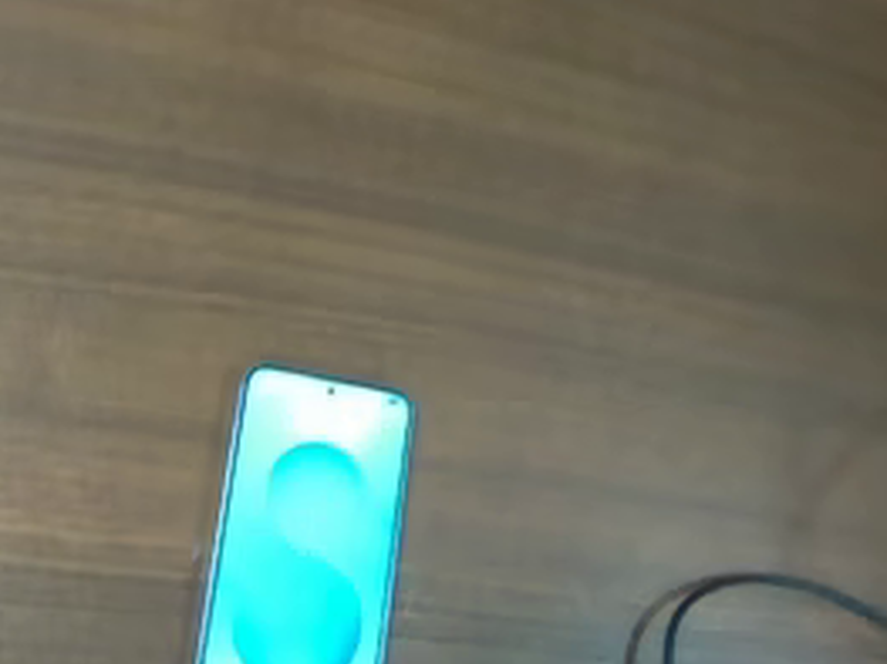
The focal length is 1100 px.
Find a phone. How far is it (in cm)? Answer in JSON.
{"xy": [315, 480], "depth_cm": 42.7}
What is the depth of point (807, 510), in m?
0.506
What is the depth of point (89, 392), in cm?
41.5
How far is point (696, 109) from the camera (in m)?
0.528
